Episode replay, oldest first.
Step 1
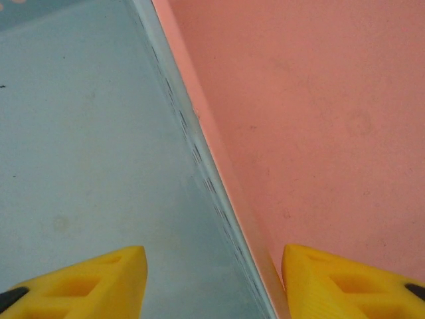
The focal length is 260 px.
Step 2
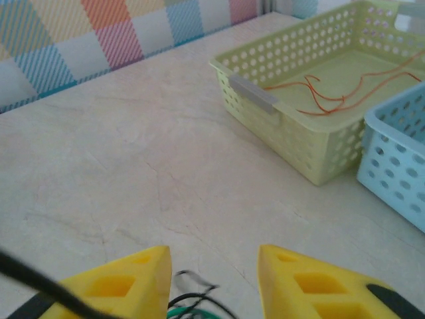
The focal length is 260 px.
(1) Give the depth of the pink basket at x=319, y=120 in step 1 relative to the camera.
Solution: It's roughly 17.6 centimetres from the lens.
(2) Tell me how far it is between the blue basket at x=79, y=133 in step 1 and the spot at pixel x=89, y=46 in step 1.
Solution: approx 5.9 centimetres
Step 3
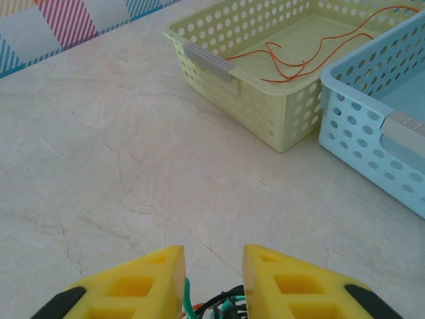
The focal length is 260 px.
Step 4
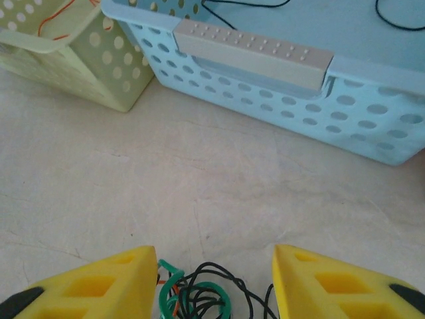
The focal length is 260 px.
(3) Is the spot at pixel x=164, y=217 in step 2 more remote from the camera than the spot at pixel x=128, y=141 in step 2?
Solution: no
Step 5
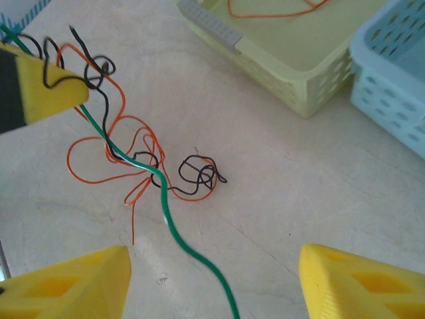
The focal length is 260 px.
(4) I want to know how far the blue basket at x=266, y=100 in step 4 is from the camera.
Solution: Its depth is about 16.7 centimetres.
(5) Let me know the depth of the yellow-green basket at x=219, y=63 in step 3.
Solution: 24.4 centimetres from the camera.
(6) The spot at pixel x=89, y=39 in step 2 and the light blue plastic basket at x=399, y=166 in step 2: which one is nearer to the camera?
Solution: The light blue plastic basket at x=399, y=166 in step 2 is nearer.
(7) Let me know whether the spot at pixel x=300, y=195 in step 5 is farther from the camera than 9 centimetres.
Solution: yes
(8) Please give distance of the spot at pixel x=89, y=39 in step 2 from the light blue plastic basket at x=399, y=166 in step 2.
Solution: The distance is about 62.5 centimetres.
